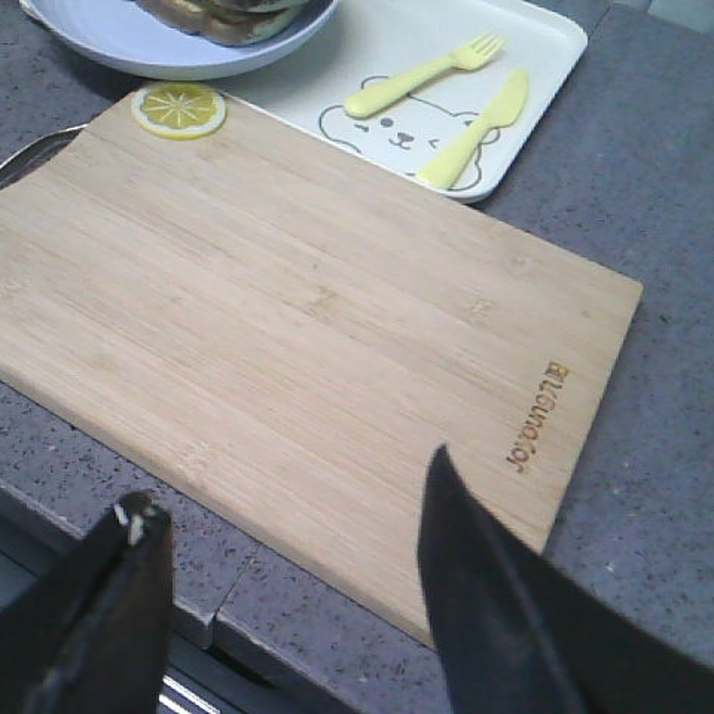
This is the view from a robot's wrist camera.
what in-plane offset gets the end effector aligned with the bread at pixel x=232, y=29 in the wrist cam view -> That's 3.6 centimetres left and 9.3 centimetres up.
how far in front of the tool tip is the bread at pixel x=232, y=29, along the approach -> 43.5 centimetres ahead.
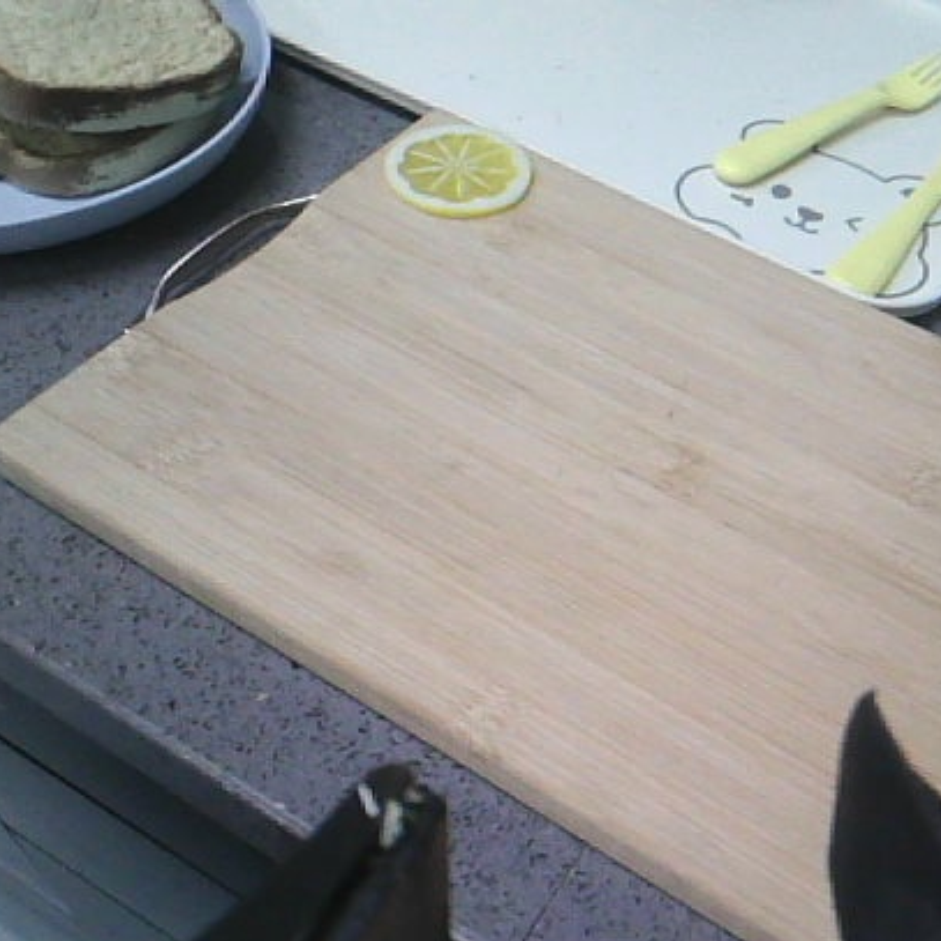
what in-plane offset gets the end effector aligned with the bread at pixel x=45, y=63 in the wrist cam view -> That's 21.1 centimetres left and 8.2 centimetres up.
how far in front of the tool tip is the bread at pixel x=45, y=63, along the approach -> 35.0 centimetres ahead.
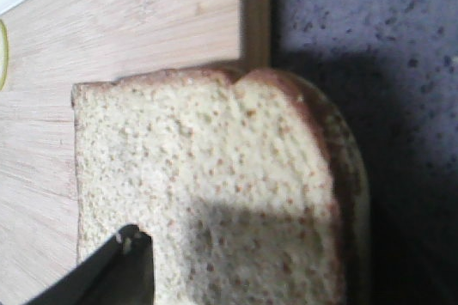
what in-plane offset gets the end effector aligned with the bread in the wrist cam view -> That's 0.5 centimetres left and 2.0 centimetres up.
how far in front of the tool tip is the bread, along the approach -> 0.9 centimetres ahead.
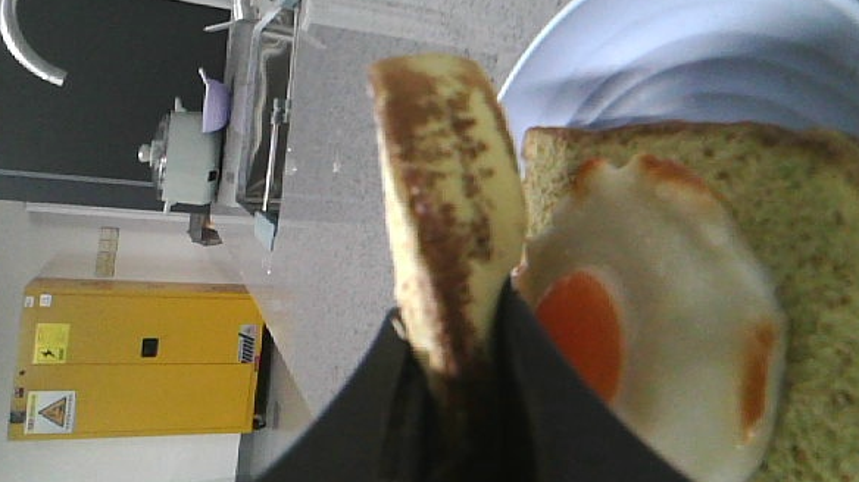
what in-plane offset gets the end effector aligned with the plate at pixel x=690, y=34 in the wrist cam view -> That's 6.4 centimetres right and 3.3 centimetres up.
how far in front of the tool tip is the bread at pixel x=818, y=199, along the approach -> 2.7 centimetres ahead.
